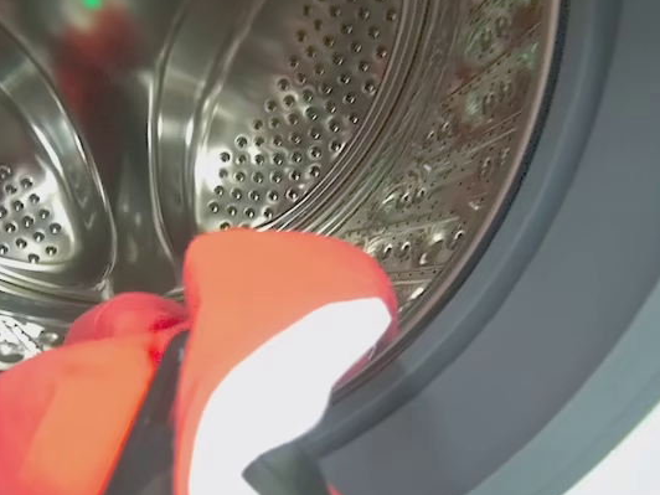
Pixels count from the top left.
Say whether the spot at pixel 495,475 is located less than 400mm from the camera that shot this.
yes

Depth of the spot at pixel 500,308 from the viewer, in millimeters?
approx. 197mm

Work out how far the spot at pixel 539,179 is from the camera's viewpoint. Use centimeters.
approx. 19.2cm

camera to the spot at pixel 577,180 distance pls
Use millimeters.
approx. 176mm

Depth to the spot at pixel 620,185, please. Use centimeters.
approx. 16.5cm

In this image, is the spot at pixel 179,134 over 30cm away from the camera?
yes

